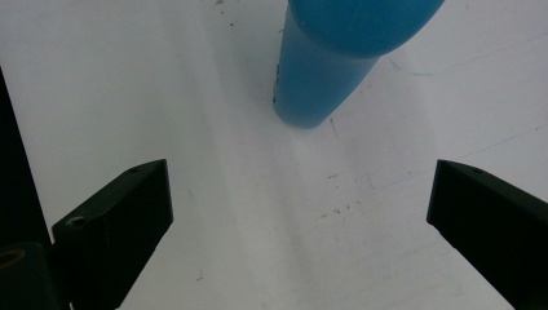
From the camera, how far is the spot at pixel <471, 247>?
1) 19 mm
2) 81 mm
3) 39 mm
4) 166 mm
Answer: 2) 81 mm
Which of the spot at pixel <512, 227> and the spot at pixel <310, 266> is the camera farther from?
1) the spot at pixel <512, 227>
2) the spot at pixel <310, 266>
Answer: 2) the spot at pixel <310, 266>
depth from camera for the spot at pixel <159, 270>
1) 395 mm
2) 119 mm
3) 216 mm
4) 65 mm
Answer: 3) 216 mm
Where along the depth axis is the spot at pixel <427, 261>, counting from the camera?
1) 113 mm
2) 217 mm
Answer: 2) 217 mm
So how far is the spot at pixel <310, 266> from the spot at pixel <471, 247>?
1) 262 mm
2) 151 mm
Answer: 2) 151 mm
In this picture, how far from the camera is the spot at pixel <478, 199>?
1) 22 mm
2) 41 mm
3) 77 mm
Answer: 3) 77 mm
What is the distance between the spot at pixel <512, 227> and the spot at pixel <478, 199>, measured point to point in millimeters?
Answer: 11 mm
